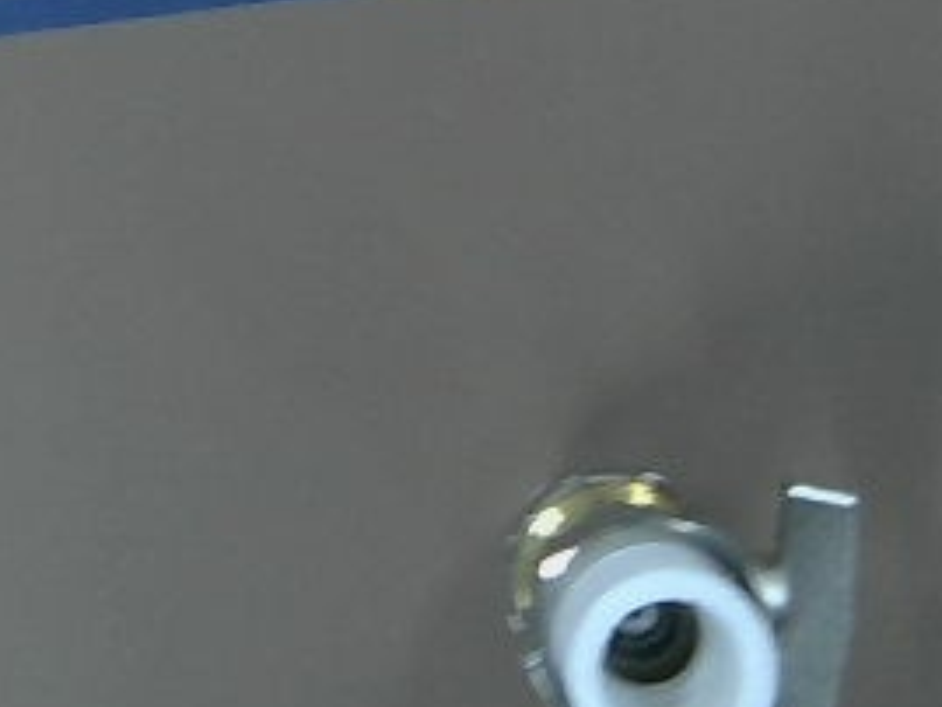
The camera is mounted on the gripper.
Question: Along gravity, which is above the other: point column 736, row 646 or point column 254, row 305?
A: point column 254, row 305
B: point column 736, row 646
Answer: B

